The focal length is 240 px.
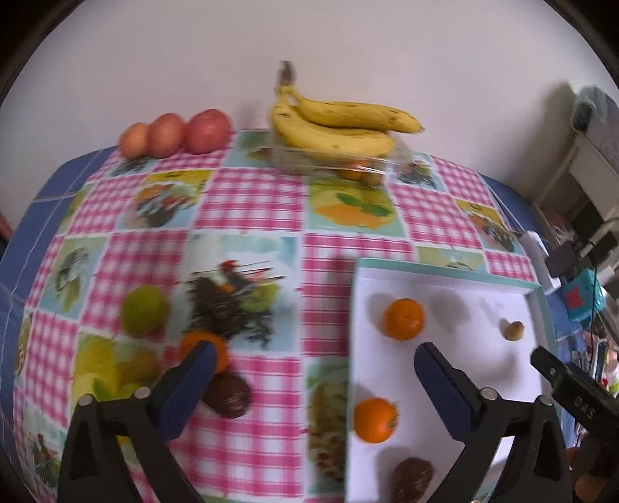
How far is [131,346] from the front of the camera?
0.533 feet

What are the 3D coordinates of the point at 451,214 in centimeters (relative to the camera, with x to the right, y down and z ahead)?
(20.0, -8.5, 29.7)

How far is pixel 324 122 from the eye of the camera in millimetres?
261

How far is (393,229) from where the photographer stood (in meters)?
0.258

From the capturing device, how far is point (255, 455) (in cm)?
13.7

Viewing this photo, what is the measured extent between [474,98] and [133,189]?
595 mm

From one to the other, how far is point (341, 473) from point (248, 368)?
0.377ft

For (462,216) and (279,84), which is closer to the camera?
(279,84)

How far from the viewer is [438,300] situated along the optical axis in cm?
22.0

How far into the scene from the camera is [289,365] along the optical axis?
0.179 meters

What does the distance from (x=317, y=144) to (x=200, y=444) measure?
312mm

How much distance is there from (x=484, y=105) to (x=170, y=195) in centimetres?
55.5

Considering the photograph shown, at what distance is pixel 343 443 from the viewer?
0.149 meters

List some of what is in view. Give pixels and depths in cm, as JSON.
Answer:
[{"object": "small tan fruit", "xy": [513, 331], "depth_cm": 19.5}, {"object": "dark brown fruit", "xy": [228, 396], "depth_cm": 13.6}, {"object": "green fruit", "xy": [144, 310], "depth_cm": 15.4}, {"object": "white tray", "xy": [464, 294], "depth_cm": 22.8}]

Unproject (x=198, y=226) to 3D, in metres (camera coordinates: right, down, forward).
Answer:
(-0.125, -0.050, 0.233)

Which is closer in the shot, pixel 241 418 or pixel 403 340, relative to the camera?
pixel 241 418

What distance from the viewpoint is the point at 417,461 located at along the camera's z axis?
124mm

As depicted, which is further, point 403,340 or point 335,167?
point 335,167
